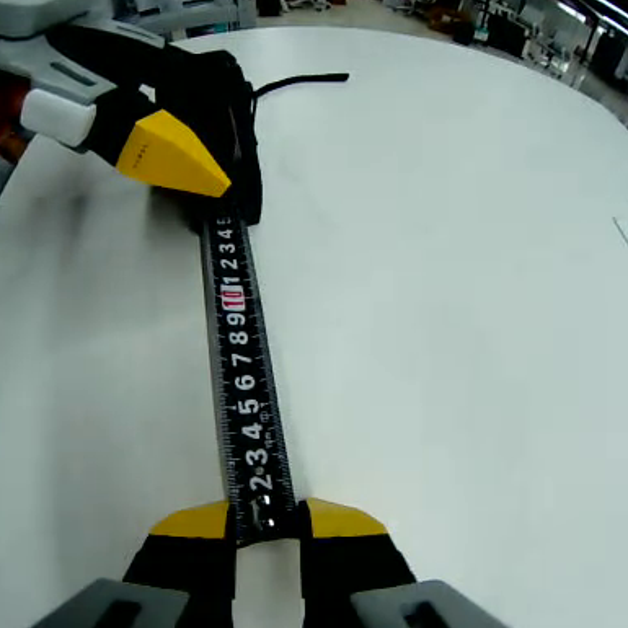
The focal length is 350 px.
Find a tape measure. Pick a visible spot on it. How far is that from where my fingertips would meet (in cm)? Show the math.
Where the fingertips would meet: at (282, 497), depth ≈ 12.5 cm
Tape measure: at (260, 491), depth ≈ 11.0 cm
Forward = object depth - fingertip depth = 11.0 - 12.5 = -1.5 cm
Right of the fingertips ≈ -0.8 cm
Down from the fingertips ≈ -1.0 cm
Distance = √(forward² + right² + down²) = √((-1.5)² + (-0.8)² + (-1.0)²) = 2.0 cm
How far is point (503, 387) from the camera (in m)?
0.139
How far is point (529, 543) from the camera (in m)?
0.106
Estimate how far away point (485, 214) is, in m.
0.185
